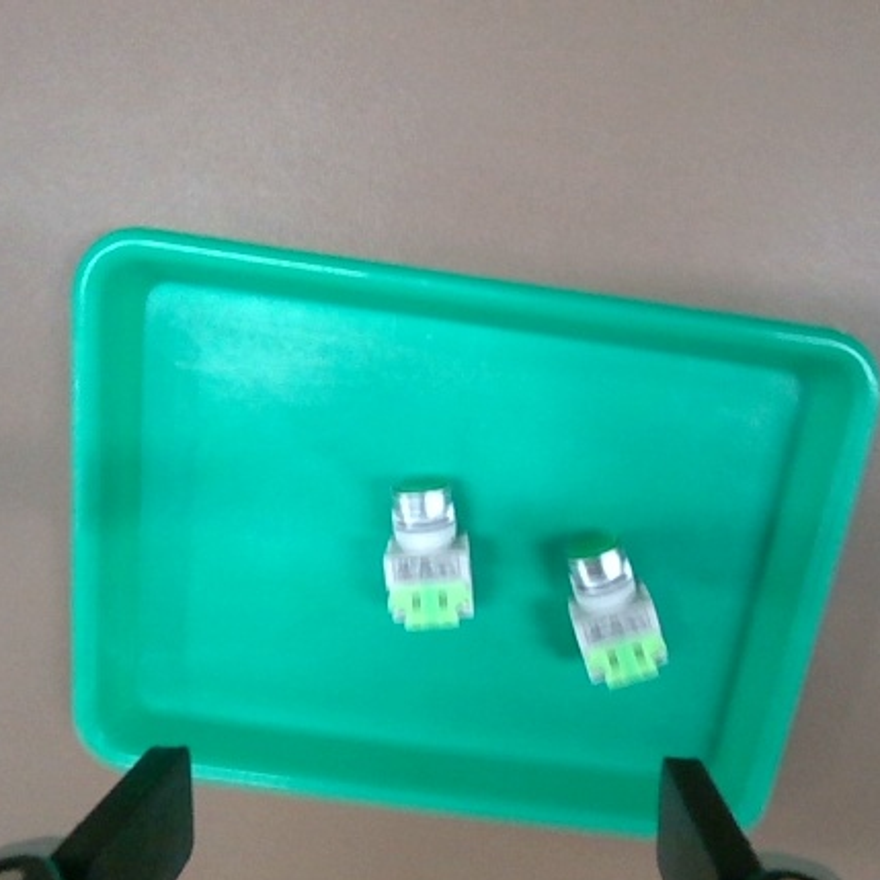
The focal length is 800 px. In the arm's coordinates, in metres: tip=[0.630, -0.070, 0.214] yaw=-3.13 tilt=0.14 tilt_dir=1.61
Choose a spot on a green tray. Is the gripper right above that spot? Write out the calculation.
Green tray: at (261, 388)
Going straight down, the gripper lands at: (450, 546)
Error right in the picture ≈ -0.083 m
Error up in the picture ≈ 0.068 m
Picture right, in the arm's axes = (cos(yaw), sin(yaw)) = (cos(-3.13), sin(-3.13)) = (-1.000, -0.012)
Picture up, in the arm's axes = (-sin(yaw), cos(yaw)) = (0.012, -1.000)
Move = error right × picture right + error up × picture up = -0.083 × (-1.000, -0.012) + 0.068 × (0.012, -1.000) = (0.084, -0.067) m
Target = tip + move = (0.630, -0.070) + (0.084, -0.067) = (0.714, -0.137) m
Distance to move = √(0.084² + (-0.067)²) = 0.107 m
Lined up (within 0.02 m)? 0.107 ≥ 0.02, so no
